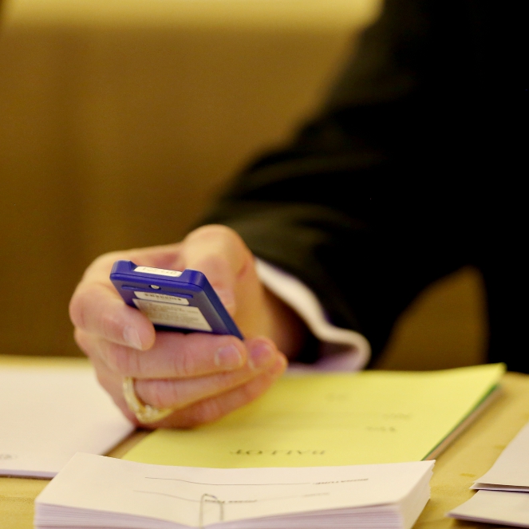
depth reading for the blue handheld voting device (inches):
19.6
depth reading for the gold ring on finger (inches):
21.3
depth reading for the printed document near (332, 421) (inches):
21.5
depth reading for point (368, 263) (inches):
31.4
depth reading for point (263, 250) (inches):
26.6
